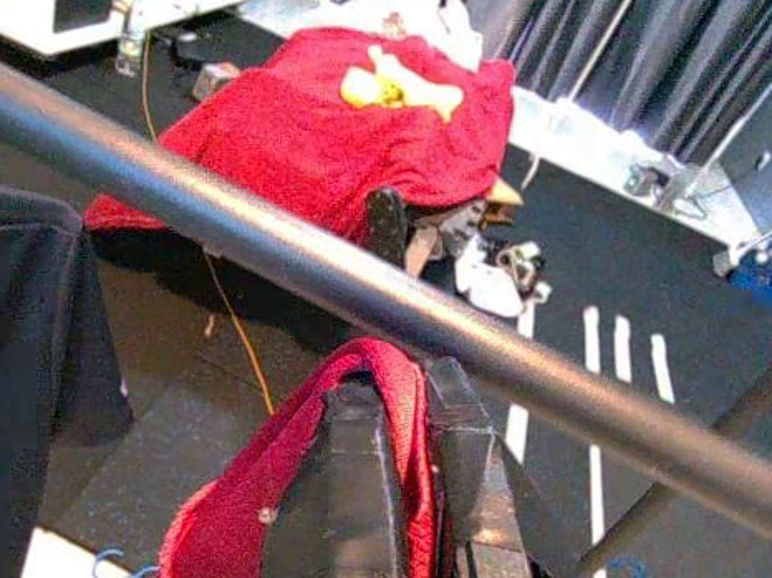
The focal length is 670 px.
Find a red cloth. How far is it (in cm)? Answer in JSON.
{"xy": [279, 133], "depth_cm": 124.8}
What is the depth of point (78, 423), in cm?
45.2
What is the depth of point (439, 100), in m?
1.334
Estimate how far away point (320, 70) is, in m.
1.376
